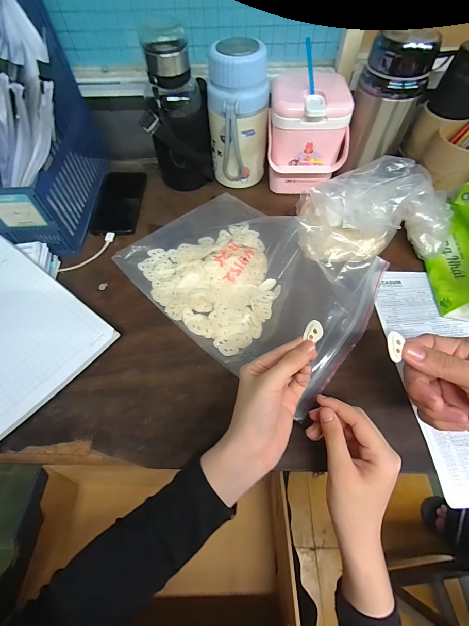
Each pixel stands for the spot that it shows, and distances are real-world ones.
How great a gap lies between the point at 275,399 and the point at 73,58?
61.2 centimetres

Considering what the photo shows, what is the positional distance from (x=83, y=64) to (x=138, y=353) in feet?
1.605

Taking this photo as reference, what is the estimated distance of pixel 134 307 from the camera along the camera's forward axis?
1.375ft

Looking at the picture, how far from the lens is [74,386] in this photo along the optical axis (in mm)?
360

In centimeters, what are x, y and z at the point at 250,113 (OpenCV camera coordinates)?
(2.5, -30.8, 44.6)

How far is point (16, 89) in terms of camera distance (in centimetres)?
29.8

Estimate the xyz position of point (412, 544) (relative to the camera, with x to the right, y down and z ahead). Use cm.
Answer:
(53.8, 69.8, 87.3)

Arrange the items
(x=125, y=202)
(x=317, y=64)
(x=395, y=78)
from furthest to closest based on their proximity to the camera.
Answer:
(x=125, y=202) > (x=317, y=64) > (x=395, y=78)

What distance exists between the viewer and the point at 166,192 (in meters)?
0.541

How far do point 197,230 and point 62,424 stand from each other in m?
0.341

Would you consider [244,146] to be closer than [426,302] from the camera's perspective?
No

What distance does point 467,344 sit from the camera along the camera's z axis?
0.814 feet

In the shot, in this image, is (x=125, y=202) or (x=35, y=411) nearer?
(x=35, y=411)

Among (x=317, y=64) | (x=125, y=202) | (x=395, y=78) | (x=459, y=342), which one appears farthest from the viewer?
(x=125, y=202)

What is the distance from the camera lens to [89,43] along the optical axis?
454mm

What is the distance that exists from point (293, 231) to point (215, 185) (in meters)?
0.240

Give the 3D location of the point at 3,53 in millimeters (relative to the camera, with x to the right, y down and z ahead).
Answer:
(-249, -279, 311)

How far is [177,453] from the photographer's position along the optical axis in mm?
326

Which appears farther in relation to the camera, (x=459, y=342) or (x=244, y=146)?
(x=244, y=146)

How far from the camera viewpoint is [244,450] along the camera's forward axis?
0.826 feet

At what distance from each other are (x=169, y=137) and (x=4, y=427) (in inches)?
17.45

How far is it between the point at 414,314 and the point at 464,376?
8.00 inches

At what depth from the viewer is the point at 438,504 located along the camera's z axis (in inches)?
34.56
